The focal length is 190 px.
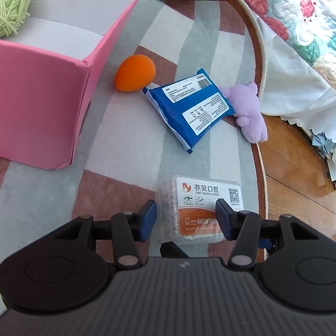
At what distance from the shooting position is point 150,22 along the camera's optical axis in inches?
10.29

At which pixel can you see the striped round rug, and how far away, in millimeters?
[119,144], 176 millimeters

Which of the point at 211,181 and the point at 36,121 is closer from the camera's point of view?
the point at 36,121

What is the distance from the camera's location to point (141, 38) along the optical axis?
0.249 meters

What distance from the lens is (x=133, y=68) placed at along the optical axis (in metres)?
0.175

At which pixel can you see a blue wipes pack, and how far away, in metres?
[192, 108], 0.217 metres

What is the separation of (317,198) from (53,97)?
1.959ft

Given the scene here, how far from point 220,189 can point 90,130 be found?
0.127 m

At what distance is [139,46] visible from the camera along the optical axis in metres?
0.242

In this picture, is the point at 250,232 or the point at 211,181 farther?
the point at 211,181

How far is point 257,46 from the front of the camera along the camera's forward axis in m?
0.262

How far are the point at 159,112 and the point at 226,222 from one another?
5.27 inches

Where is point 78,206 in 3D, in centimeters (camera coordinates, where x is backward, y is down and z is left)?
(-13.8, 3.0, 7.0)

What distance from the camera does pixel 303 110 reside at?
13.19 inches

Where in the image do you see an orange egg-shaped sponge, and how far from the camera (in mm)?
(135, 73), 178 mm

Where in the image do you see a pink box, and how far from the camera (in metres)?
(26, 103), 0.063 metres

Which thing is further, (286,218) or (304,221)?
(304,221)

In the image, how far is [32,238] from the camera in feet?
0.359

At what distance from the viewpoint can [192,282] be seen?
5.0 centimetres

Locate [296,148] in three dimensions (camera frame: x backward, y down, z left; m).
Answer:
(-0.430, -0.050, -0.339)

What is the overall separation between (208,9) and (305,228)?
39.4 centimetres

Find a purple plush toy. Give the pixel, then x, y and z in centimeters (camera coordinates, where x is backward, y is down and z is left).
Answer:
(248, 110), at (-26.7, -8.6, -12.2)
